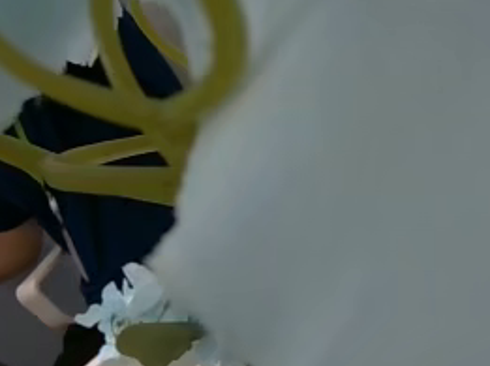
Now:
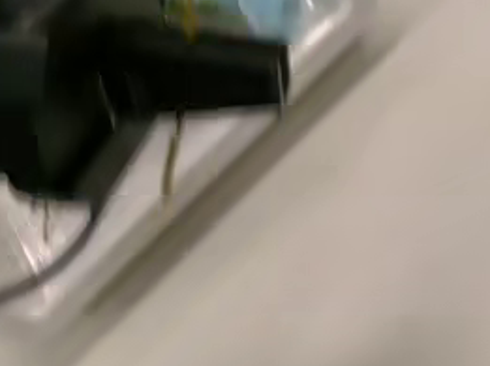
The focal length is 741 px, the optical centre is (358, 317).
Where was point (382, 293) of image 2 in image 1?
out of view
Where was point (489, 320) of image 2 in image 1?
out of view
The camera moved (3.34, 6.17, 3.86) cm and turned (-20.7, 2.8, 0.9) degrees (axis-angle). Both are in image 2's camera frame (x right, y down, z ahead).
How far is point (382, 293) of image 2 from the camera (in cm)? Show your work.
Same point in image 1: out of view, so can't triangulate
Estimated depth: about 46.1 cm
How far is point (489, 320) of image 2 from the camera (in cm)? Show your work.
Same point in image 1: out of view, so can't triangulate
Estimated depth: about 42.1 cm
